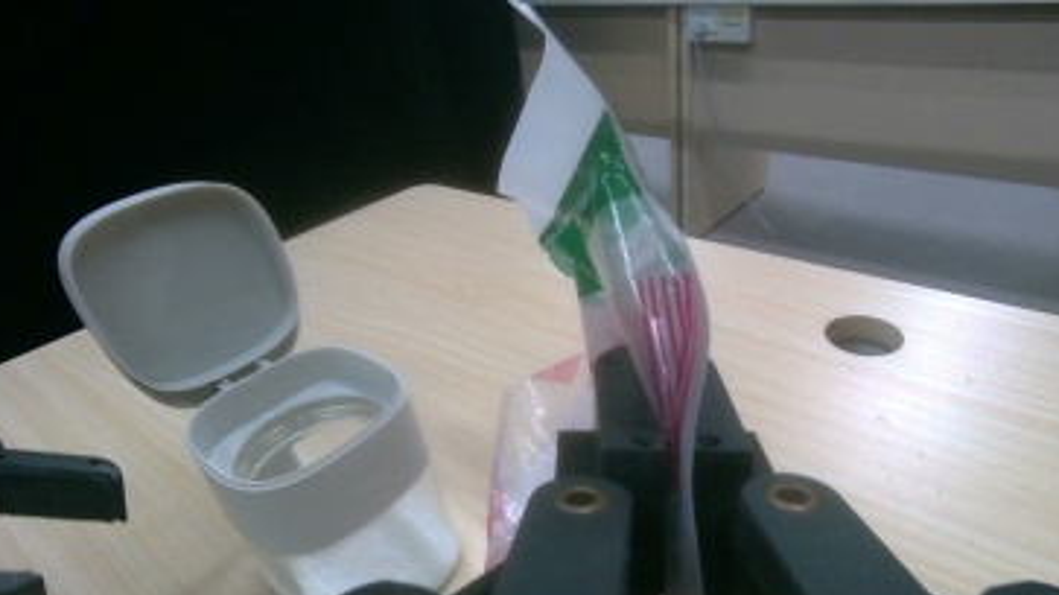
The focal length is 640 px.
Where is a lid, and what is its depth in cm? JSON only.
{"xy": [170, 258], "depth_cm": 23.8}
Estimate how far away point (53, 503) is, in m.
0.223
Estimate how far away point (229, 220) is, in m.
0.252
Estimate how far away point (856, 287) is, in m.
0.485
